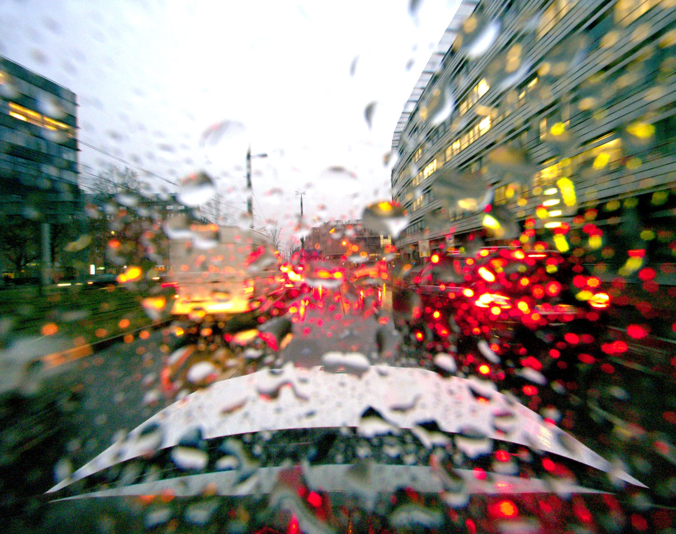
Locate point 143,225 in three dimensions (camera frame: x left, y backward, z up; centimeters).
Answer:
(3389, -4634, 708)

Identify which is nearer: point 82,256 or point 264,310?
point 264,310

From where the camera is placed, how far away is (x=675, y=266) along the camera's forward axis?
12.1 metres

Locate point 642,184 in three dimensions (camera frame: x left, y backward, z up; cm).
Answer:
(-1374, -1212, 369)

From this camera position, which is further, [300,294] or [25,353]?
[300,294]

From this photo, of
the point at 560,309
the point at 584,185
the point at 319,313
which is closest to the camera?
the point at 560,309

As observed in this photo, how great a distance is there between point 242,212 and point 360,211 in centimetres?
5099

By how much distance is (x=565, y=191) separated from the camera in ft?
43.8

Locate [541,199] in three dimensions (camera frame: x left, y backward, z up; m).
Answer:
(-10.28, -13.57, 3.35)

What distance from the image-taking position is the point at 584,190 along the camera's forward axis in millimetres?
12810

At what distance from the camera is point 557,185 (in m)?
13.4

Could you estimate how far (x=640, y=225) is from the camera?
42.7 ft

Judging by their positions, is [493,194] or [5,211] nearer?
[493,194]

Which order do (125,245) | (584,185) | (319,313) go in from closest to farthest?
1. (584,185)
2. (319,313)
3. (125,245)

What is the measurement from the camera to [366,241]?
185 ft

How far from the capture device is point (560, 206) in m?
13.4

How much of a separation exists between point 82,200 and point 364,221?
144 feet

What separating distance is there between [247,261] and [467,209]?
21.3 metres

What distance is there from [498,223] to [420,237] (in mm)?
16685

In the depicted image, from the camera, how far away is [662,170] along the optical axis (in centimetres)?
1150

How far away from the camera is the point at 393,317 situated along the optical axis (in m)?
55.1

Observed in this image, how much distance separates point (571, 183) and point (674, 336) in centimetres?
1071

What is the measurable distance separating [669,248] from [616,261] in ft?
7.35
